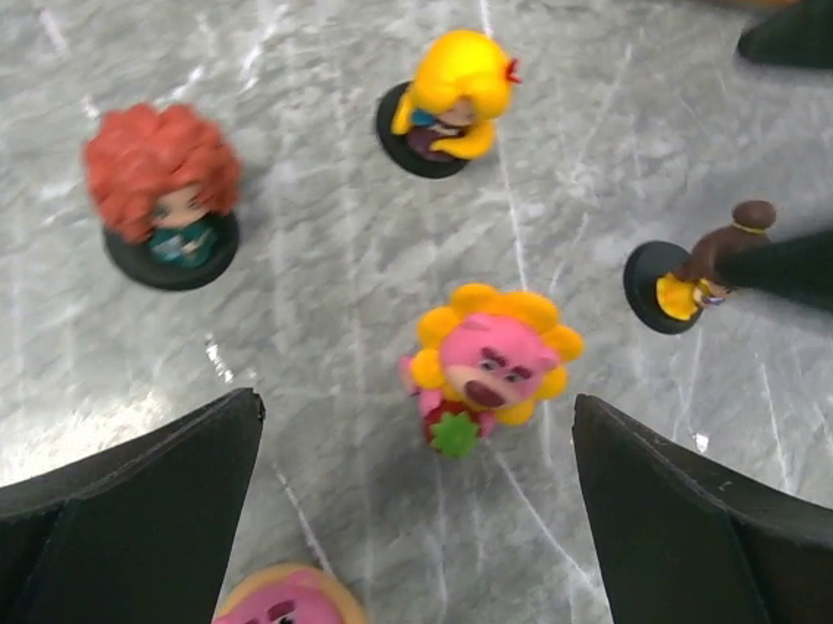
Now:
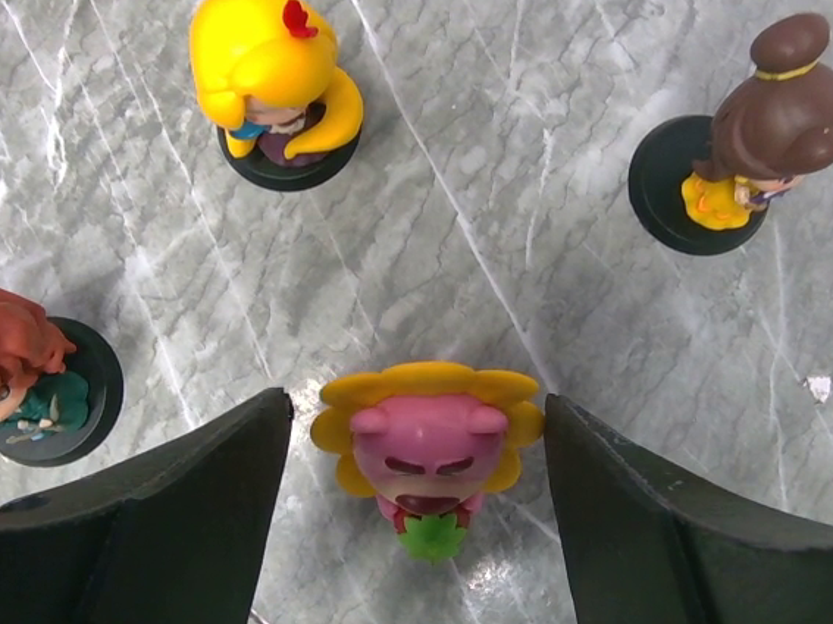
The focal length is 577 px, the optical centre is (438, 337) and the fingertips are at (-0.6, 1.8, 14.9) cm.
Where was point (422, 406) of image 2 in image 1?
[517, 326]
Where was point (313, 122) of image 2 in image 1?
[459, 135]
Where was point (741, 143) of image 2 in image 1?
[712, 259]
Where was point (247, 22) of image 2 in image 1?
[482, 56]
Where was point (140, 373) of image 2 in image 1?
[253, 248]
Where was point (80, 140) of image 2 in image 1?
[272, 68]
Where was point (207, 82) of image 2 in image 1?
[443, 76]
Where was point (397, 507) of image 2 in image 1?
[444, 400]
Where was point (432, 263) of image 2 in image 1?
[490, 263]
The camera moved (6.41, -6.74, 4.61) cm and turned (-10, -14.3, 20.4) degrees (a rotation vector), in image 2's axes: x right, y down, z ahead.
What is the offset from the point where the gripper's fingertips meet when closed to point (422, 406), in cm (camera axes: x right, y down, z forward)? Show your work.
Same point in image 1: (517, 326)
Lens distortion: small
With the camera's turn undone = (517, 326) rotated by (10, 14.3, -20.4) degrees = (644, 165)
Shift in y = 165 − 406 = -241 px
Pixels from centre = 165 − 337 = -172 px
Depth = (focal length × move down − pixels from centre × move ahead) / shift = (577 × (-6.74) − (-172) × 4.61) / (-241) = (-3888.98 − (-792.92)) / (-241) = -3096.06 / (-241) = 12.8 cm
Right of the camera = (x − centre x) × depth / focal length = (422 − 438) × 12.8 / 577 = -0.4 cm
Down from the camera = (y − centre y) × depth / focal length = (406 − 337) × 12.8 / 577 = 1.5 cm
From the fingertips = (right, down, depth) − fingertips = (-0.4, 1.5, 12.8) − (-0.6, 1.8, 14.9) = (0.2, -0.3, -2.1) cm
Would closing now pinch that exact spot? maybe
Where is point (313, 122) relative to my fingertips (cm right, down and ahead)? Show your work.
Same point in image 1: (459, 135)
Lens distortion: small
With the camera's turn undone = (459, 135) rotated by (10, 14.3, -20.4) degrees = (512, -13)
Shift in x = 512 − 313 = 199 px
Pixels from centre = 512 − 438 = 74 px
Depth = (focal length × move right − pixels from centre × move ahead) / shift = (577 × 6.41 − 74 × 4.61) / 199 = (3698.57 − 341.14) / 199 = 3357.43 / 199 = 16.9 cm
Right of the camera = (x − centre x) × depth / focal length = (313 − 438) × 16.9 / 577 = -3.7 cm
Down from the camera = (y − centre y) × depth / focal length = (122 − 337) × 16.9 / 577 = -6.3 cm
From the fingertips = (right, down, depth) − fingertips = (-3.7, -6.3, 16.9) − (-0.6, 1.8, 14.9) = (-3.1, -8.1, 2.0) cm
Would closing now pinch that exact spot? no
